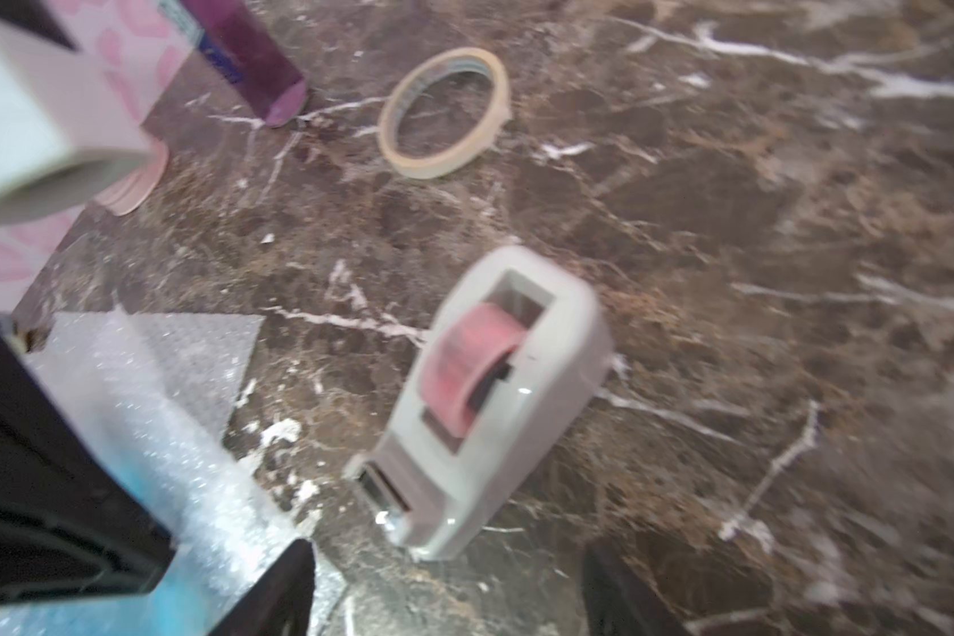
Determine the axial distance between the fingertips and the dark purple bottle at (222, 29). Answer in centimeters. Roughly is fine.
Along the gripper's pointing direction, the dark purple bottle at (222, 29) lies ahead of the fingertips by 28 cm.

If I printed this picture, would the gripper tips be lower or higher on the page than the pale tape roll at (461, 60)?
The gripper tips are lower in the picture.

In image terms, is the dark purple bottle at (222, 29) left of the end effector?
yes

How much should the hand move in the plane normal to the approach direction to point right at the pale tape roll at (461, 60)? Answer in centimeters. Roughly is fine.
To line the gripper up with the pale tape roll at (461, 60) in its own frame, it should move 1 cm right and 13 cm up.

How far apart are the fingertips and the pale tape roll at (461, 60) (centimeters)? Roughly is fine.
The straight-line distance between the gripper tips and the pale tape roll at (461, 60) is 29 cm.

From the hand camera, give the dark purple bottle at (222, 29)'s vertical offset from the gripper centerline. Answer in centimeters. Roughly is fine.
The TCP, moving up or down in the tool frame to center on the dark purple bottle at (222, 29), needs to go 15 cm up.

